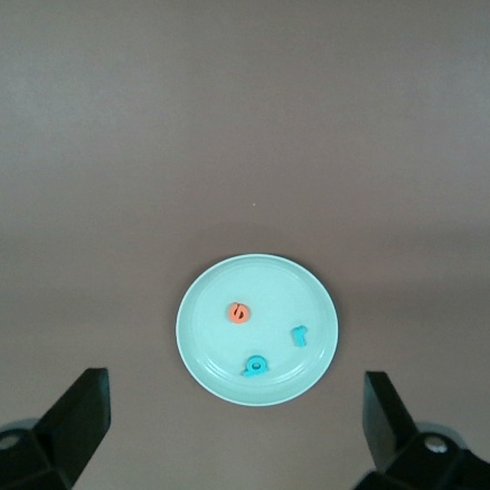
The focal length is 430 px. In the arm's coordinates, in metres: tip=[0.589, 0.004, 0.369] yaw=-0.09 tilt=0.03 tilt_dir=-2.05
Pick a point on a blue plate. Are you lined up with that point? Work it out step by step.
Blue plate: at (267, 358)
Where the gripper would land: (260, 228)
Error right in the picture ≈ 0.007 m
Error up in the picture ≈ -0.169 m
Picture right, in the arm's axes = (cos(yaw), sin(yaw)) = (cos(-0.09), sin(-0.09)) = (0.996, -0.090)
Picture up, in the arm's axes = (-sin(yaw), cos(yaw)) = (0.090, 0.996)
Move = error right × picture right + error up × picture up = 0.007 × (0.996, -0.090) + (-0.169) × (0.090, 0.996) = (-0.008, -0.169) m
New position = tip + move = (0.589, 0.004) + (-0.008, -0.169) = (0.581, -0.165) m
Length of the move = √((-0.008)² + (-0.169)²) = 0.169 m
Lined up (within 0.02 m)? 0.169 ≥ 0.02, so no
